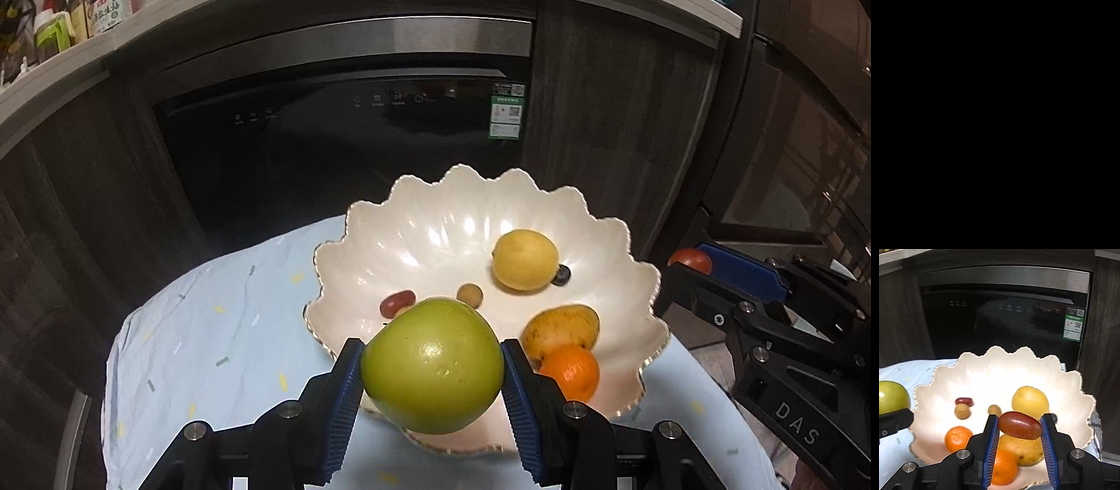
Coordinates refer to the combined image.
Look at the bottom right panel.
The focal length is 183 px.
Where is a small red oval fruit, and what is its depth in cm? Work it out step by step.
Location: (1020, 425)
Edges: (1016, 438), (1023, 413)
Apparent size = √((1023 - 1016)² + (438 - 413)²) = 26 px
Physical size ≈ 1.7 cm
Distance from the camera = focal length × physical size / apparent size = 183 × 1.7 / 26 = 12.0 cm
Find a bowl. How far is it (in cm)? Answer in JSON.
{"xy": [1004, 369], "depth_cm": 36.9}
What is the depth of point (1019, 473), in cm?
21.9
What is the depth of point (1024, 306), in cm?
45.4
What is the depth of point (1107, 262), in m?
0.30
